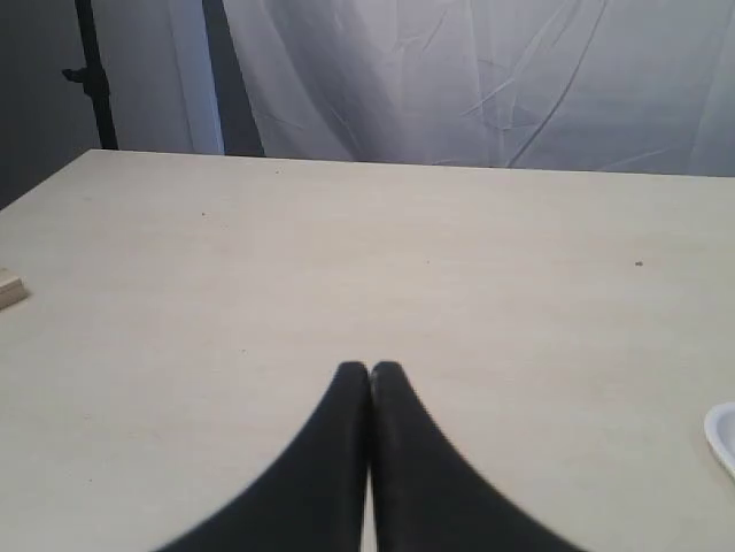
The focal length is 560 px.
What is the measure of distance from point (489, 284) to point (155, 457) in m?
0.27

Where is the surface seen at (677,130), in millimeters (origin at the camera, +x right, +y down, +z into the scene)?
(390, -150, 716)

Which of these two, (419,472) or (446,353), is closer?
(419,472)

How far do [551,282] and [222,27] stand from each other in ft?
1.65

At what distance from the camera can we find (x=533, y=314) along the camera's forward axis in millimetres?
427

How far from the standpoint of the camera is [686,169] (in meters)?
0.74

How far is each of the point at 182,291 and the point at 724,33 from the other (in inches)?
25.53

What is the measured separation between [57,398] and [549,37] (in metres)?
0.61

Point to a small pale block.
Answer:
[9, 289]

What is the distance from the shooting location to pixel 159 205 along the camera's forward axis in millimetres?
562

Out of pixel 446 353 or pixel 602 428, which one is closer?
pixel 602 428

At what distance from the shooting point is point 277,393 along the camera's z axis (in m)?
0.35

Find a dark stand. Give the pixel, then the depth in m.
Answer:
[98, 75], 0.714 m

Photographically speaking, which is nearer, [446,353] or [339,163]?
[446,353]

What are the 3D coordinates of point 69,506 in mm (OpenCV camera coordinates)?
(-150, 129, 288)

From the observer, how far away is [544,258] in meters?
0.49

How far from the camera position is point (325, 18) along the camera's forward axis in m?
0.68

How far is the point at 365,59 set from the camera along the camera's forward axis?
70.1 cm

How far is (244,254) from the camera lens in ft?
1.60
